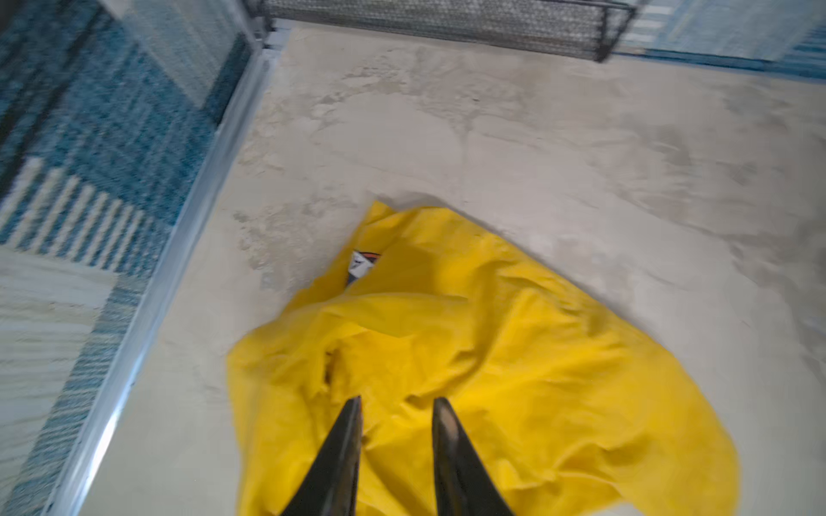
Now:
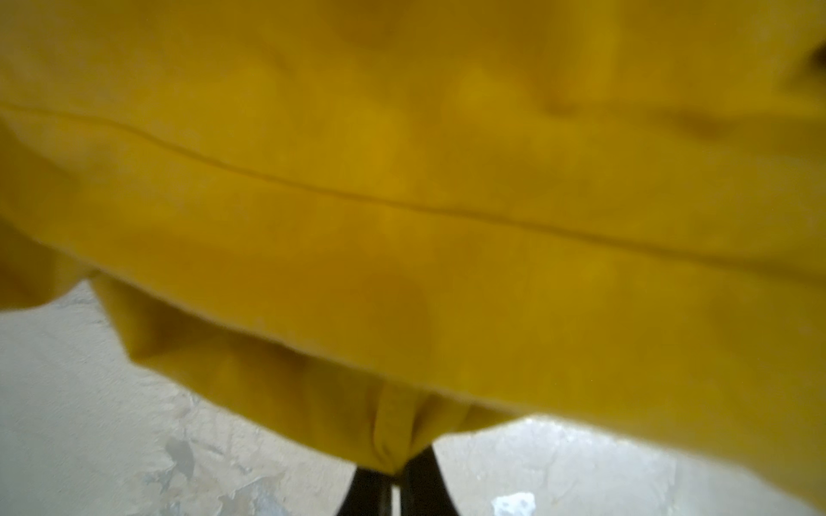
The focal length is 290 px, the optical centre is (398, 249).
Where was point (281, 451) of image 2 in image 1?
out of view
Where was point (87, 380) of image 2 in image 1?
out of view
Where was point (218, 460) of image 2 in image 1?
out of view
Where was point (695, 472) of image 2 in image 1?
out of view
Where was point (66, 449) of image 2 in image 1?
out of view
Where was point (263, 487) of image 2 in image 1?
out of view
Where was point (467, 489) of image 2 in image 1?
out of view
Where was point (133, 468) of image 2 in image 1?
out of view
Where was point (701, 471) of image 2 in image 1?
out of view
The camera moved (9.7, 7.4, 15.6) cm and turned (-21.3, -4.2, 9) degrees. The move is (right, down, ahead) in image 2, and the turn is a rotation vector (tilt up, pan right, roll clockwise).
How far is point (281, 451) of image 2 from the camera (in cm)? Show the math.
In image 1: out of view, so can't triangulate
Estimated depth: about 13.2 cm
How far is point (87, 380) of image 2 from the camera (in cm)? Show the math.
In image 1: out of view, so can't triangulate
Estimated depth: about 14.8 cm
